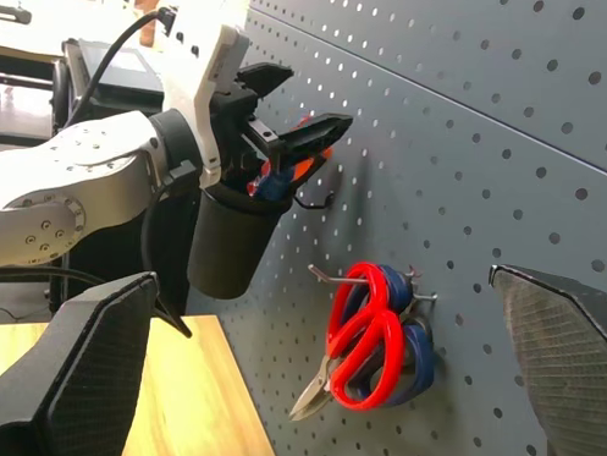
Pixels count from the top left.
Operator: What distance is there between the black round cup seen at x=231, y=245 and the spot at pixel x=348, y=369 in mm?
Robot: 146 mm
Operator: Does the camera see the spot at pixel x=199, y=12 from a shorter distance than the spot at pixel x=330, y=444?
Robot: Yes
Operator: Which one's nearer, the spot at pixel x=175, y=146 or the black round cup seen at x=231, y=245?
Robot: The spot at pixel x=175, y=146
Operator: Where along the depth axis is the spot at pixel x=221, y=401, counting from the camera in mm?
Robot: 539 mm
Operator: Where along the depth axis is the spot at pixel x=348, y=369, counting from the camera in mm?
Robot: 300 mm
